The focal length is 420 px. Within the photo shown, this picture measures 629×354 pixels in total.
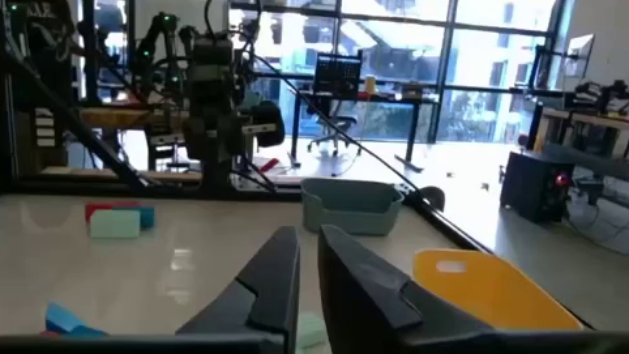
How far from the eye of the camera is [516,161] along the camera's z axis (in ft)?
11.52

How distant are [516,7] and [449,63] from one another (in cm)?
93.6

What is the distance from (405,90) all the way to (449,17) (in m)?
1.01

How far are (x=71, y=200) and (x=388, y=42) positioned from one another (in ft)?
14.46

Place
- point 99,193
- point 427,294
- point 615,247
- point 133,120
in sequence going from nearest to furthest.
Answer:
point 427,294 < point 99,193 < point 133,120 < point 615,247

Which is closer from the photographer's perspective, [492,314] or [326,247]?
[326,247]

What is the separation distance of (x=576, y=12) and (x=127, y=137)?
4.91 m

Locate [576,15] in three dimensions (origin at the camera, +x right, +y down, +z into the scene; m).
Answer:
(2.757, -1.715, 4.707)

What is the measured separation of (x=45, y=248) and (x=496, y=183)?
4318mm

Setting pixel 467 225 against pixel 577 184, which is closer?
pixel 467 225

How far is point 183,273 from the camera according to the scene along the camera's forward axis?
484mm

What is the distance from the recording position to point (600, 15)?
4657 millimetres

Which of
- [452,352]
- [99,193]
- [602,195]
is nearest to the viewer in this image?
[452,352]

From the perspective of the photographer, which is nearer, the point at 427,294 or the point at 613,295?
the point at 427,294

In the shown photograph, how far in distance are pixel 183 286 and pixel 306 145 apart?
4076 mm

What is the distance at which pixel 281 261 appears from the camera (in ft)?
0.27

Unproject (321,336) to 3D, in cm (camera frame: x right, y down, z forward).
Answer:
(0.6, 15.1, 40.3)

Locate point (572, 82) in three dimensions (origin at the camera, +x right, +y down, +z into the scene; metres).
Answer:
(2.173, -0.797, 3.772)

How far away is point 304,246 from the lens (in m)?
0.59

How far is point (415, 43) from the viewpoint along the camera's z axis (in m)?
4.71

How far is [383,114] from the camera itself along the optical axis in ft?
15.05

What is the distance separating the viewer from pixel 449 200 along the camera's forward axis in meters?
3.70

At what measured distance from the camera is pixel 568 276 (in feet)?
8.21
